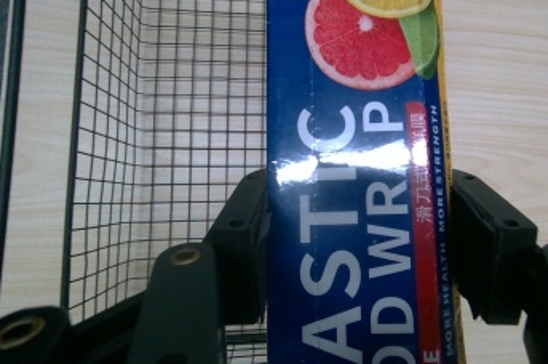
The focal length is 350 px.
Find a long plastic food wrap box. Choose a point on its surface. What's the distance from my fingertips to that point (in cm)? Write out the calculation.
Where the fingertips would meet: pixel (354, 192), depth ~ 11.2 cm
Long plastic food wrap box: pixel (355, 189), depth ~ 7.9 cm
Ahead = object depth - fingertip depth = 7.9 - 11.2 = -3.3 cm
Right of the fingertips ~ -0.3 cm
Down from the fingertips ~ -0.3 cm
Distance = sqrt(ahead**2 + right**2 + down**2) = sqrt((-3.3)**2 + (-0.3)**2 + (-0.3)**2) = 3.3 cm
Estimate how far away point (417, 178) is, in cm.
7.9
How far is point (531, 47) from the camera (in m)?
0.295
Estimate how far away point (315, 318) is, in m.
0.075
